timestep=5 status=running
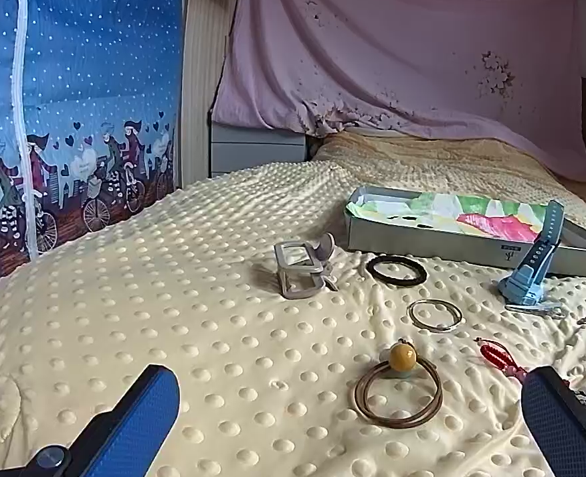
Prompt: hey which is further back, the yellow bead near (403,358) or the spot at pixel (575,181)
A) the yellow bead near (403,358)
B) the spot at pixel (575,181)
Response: B)

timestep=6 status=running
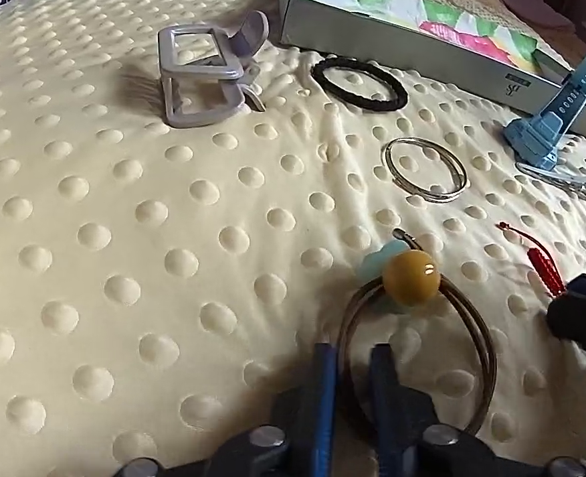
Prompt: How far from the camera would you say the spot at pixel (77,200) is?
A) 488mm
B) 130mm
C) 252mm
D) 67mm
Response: B)

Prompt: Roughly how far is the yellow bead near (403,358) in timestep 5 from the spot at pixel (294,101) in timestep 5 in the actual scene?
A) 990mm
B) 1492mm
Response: B)

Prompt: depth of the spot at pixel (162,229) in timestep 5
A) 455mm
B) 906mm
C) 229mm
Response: A)

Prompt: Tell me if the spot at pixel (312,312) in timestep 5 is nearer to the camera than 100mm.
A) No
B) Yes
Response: A)

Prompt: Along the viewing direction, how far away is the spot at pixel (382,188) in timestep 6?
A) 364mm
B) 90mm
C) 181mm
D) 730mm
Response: C)

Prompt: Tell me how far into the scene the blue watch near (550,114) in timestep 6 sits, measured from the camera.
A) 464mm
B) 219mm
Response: B)

